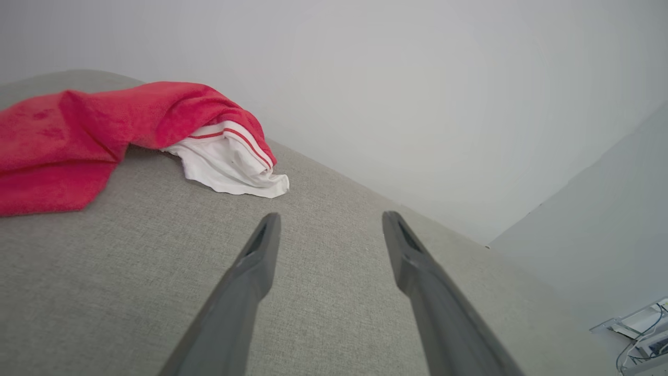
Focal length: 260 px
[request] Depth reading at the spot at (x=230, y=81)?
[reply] 489 millimetres
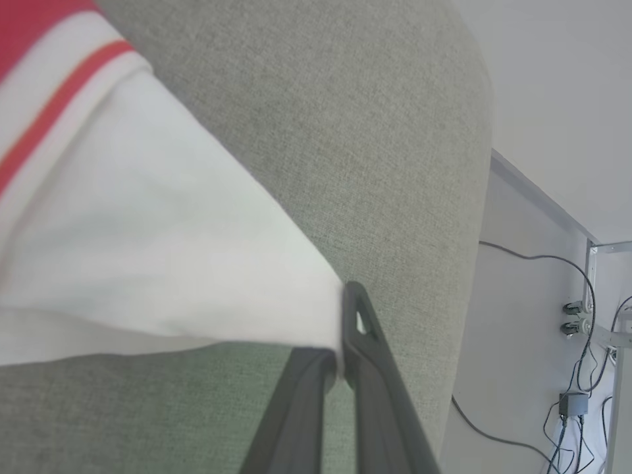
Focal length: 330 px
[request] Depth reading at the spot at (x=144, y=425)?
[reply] 126 millimetres
